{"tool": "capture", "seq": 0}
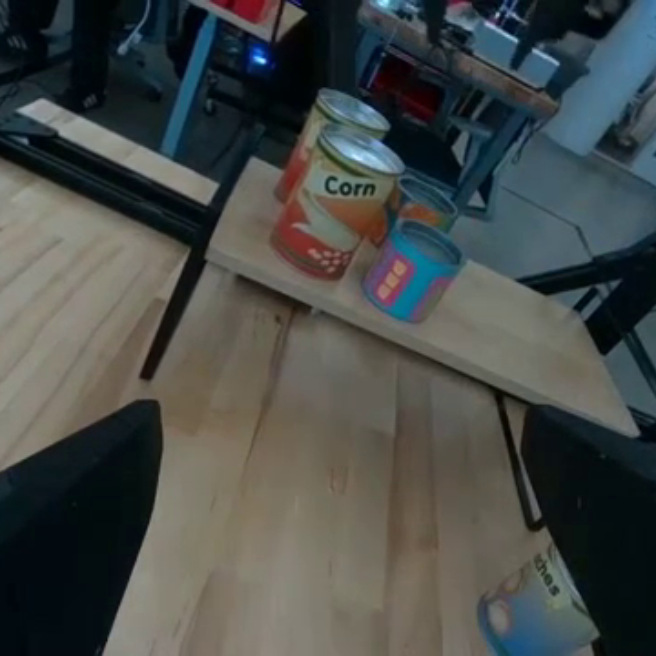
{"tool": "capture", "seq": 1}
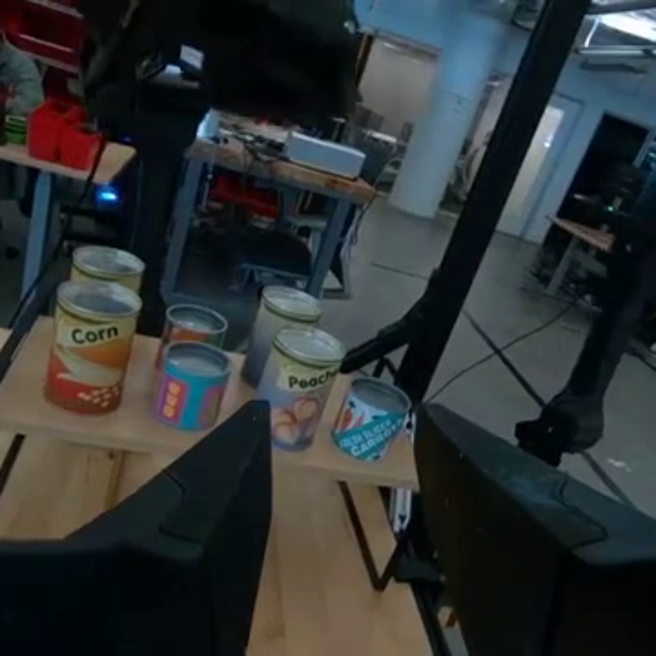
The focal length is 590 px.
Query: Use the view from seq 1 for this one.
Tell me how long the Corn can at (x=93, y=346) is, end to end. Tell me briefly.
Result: About 0.113 m.
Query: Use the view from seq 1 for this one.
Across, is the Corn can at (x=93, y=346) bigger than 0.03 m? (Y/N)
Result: Y
